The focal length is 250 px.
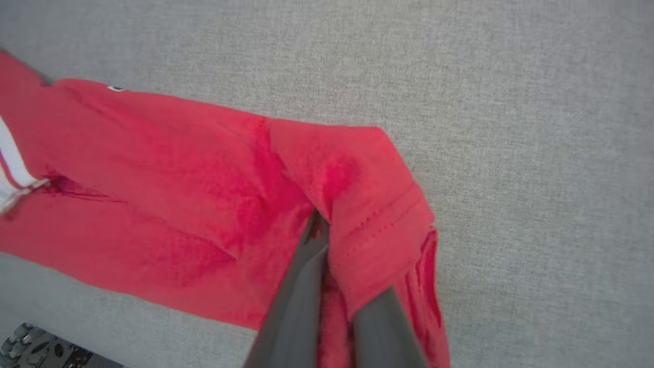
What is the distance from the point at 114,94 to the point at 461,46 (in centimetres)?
22.7

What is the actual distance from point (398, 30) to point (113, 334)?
29.5 cm

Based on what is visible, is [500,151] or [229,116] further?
[229,116]

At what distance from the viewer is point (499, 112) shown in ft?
0.452

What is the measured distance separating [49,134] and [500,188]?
29.7cm

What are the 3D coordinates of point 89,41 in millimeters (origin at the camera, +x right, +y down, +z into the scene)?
(-183, -110, 185)

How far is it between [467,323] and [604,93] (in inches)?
5.88

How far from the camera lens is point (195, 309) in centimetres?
16.3

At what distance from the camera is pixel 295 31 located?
6.19 inches

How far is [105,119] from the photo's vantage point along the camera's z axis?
168 millimetres

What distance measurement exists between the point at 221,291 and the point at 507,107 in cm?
20.1

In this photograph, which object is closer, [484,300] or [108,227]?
[484,300]

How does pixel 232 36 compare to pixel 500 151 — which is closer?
pixel 500 151

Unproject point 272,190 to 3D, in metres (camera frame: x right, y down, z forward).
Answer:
(-0.031, 0.004, 0.148)

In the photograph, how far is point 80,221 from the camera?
178 mm

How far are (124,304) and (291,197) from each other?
157mm

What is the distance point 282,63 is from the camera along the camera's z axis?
0.515 feet

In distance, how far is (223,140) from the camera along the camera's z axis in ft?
0.500

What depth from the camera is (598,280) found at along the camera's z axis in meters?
0.127

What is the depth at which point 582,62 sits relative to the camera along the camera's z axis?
0.438 feet

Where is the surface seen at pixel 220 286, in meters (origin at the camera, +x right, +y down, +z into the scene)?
(-0.066, 0.065, 0.158)
